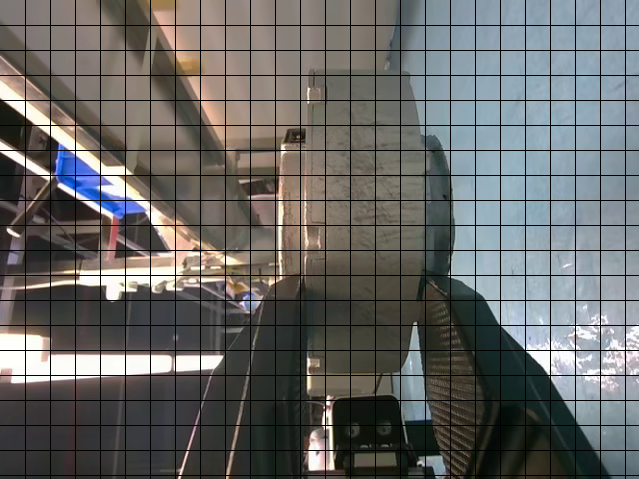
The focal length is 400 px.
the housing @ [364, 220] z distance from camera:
9 cm
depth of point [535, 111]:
22 cm
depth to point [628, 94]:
16 cm
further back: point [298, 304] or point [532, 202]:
point [532, 202]
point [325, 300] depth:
9 cm
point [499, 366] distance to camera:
6 cm
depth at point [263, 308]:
8 cm
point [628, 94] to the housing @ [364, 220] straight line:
14 cm
